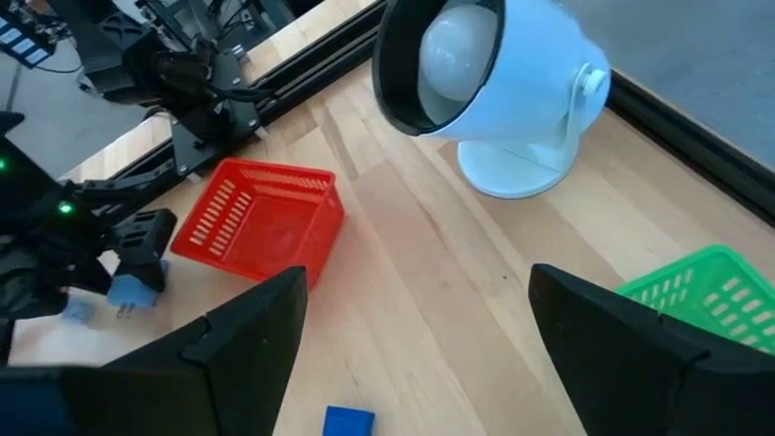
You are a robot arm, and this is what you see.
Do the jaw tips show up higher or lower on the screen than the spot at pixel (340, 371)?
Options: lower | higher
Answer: higher
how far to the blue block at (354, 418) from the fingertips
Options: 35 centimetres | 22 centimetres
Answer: 22 centimetres
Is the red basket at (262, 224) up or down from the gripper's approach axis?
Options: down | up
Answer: down
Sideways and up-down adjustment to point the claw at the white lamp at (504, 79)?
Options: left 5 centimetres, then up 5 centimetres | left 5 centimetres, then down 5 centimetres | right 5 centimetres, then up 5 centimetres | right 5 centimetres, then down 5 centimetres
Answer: right 5 centimetres, then up 5 centimetres
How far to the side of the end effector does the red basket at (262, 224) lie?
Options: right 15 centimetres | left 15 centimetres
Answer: left 15 centimetres
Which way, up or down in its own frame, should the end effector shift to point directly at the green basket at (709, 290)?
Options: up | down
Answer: down
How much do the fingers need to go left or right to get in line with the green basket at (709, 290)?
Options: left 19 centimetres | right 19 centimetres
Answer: right 19 centimetres
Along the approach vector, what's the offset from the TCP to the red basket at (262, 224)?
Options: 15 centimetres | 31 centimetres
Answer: 31 centimetres
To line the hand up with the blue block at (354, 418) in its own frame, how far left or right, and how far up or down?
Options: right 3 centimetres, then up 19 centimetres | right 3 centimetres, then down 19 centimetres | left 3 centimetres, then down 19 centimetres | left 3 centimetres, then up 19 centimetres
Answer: left 3 centimetres, then down 19 centimetres
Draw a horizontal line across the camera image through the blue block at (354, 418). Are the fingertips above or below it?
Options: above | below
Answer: above
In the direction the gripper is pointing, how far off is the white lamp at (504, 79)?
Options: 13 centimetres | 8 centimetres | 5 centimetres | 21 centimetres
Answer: 13 centimetres
